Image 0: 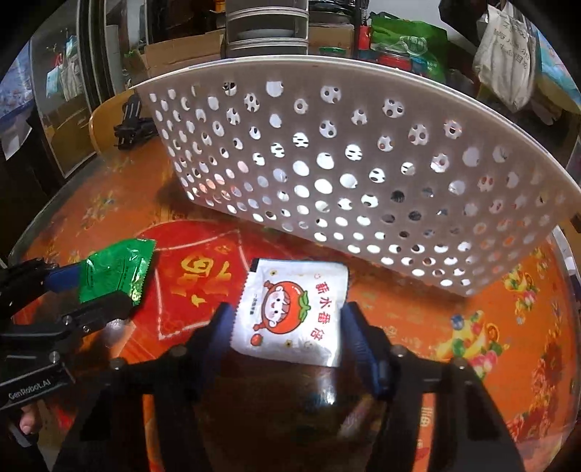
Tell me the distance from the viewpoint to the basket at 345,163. ~8.8 cm
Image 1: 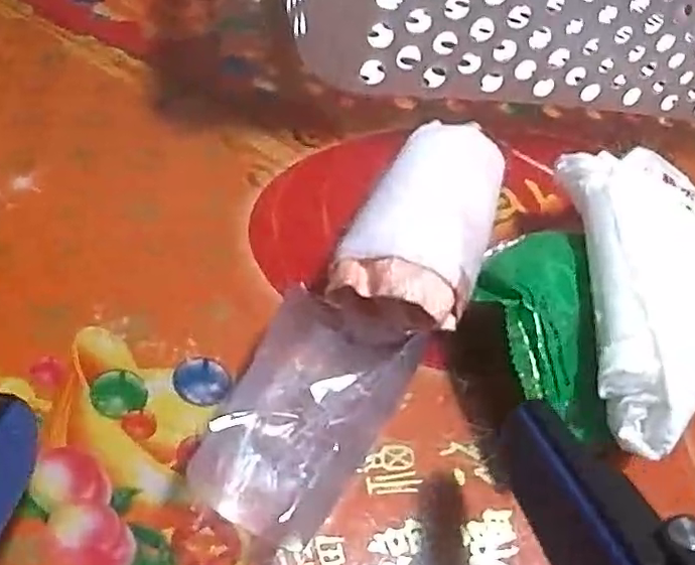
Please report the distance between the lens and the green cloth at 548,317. ~15.0 cm
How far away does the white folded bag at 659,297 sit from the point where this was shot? ~14.3 cm
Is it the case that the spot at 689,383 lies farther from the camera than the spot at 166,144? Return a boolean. false
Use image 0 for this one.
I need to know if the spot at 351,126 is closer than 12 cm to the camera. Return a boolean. true
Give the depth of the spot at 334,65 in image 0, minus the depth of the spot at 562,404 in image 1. -8.7 cm
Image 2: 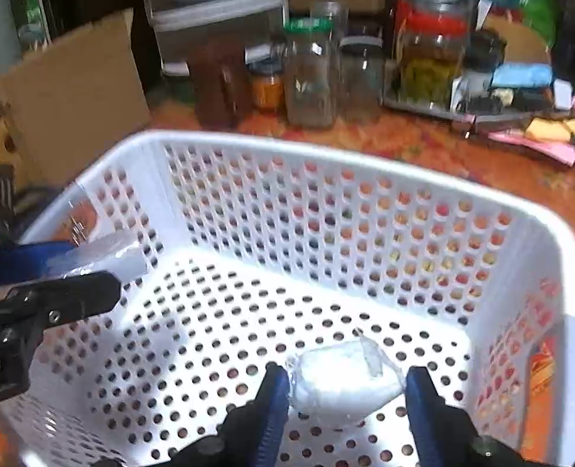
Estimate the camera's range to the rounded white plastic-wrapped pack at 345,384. ~11.0 cm
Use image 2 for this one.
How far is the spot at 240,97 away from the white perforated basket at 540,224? ~42.9 cm
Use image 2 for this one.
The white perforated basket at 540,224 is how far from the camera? ~15.4 cm
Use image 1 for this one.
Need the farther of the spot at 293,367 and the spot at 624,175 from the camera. the spot at 624,175
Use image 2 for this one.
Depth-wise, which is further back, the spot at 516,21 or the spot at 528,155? the spot at 516,21
